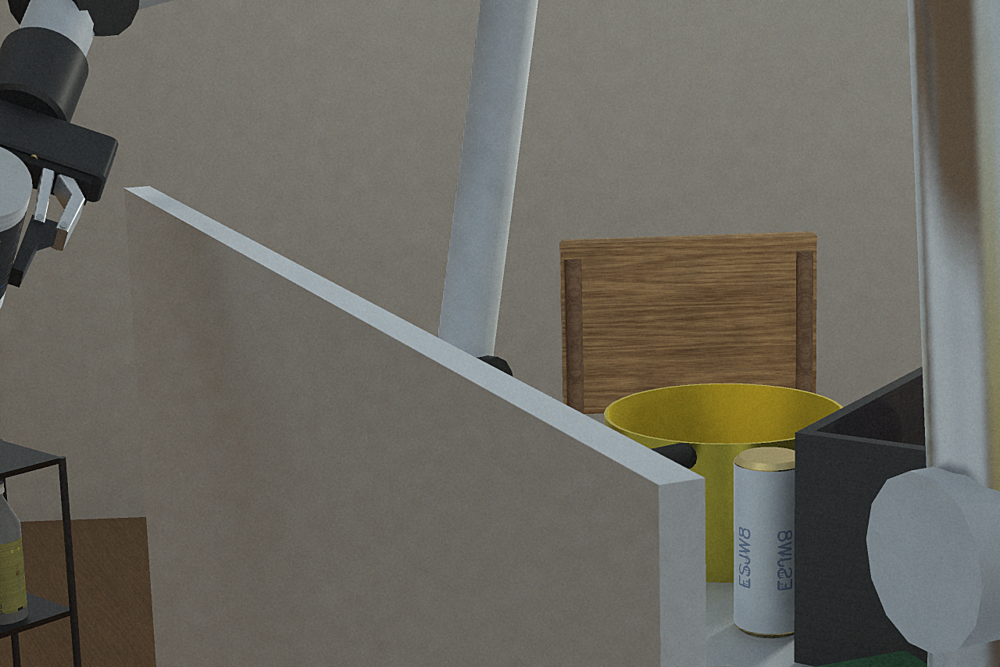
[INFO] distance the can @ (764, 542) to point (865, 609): 0.3 ft
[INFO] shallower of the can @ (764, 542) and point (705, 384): the can @ (764, 542)
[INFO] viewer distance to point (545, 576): 2.9 ft
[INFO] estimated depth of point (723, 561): 5.4 ft
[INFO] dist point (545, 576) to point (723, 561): 2.5 ft
